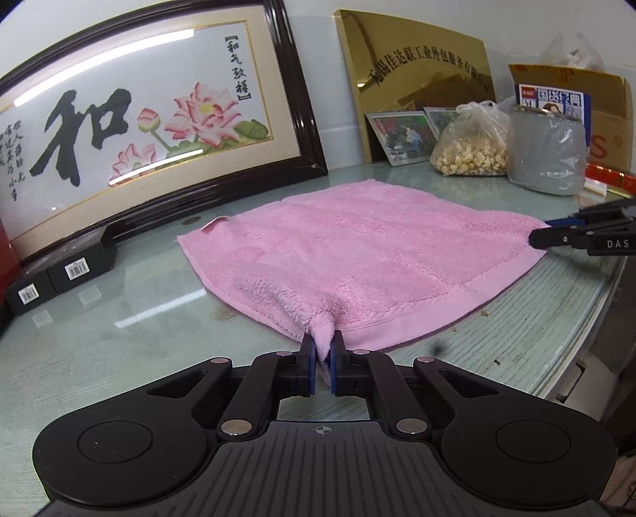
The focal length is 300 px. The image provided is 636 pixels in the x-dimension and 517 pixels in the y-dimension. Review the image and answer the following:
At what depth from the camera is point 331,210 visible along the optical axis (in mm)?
352

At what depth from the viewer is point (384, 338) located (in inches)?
6.50

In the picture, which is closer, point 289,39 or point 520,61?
point 289,39

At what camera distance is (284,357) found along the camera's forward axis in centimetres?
10.0

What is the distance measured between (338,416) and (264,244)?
0.655 ft

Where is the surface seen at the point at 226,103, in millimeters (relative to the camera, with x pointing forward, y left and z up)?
(468, 182, 309)

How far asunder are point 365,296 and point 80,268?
38.2 centimetres

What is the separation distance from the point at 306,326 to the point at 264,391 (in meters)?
0.09

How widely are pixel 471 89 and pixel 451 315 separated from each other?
0.89 metres

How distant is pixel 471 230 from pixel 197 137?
0.47 meters

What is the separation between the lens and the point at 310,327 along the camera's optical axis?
0.518 feet

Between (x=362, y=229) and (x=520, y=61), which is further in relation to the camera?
(x=520, y=61)

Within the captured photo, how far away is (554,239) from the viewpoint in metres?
0.20

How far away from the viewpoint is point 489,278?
0.20 m

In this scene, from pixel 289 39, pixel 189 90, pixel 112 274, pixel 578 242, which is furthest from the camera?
pixel 289 39

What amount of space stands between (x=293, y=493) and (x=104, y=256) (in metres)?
0.41

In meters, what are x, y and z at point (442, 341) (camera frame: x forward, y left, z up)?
(0.168, -0.072, -0.044)

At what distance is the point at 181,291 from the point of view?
0.27 m

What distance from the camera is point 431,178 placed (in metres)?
0.50

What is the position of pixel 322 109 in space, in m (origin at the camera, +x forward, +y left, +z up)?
(0.604, 0.005, 0.361)

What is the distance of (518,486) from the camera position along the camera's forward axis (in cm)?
3.5

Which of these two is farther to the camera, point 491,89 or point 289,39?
point 491,89

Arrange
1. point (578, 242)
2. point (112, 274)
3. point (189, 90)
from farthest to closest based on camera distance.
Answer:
point (189, 90)
point (112, 274)
point (578, 242)
